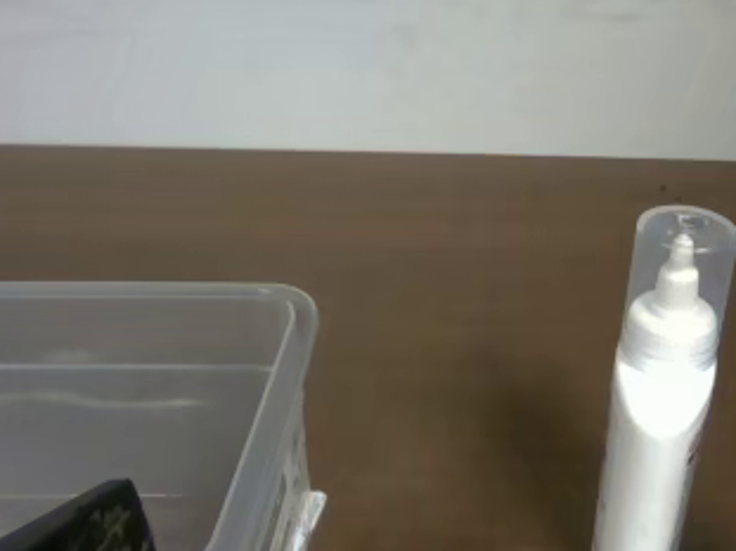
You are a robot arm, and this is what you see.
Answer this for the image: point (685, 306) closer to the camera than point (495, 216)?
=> Yes
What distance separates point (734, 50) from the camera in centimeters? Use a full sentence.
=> Point (734, 50) lies at roughly 53.2 cm from the camera.
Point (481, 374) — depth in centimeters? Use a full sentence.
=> The distance from the camera to point (481, 374) comes out to 38.4 cm.
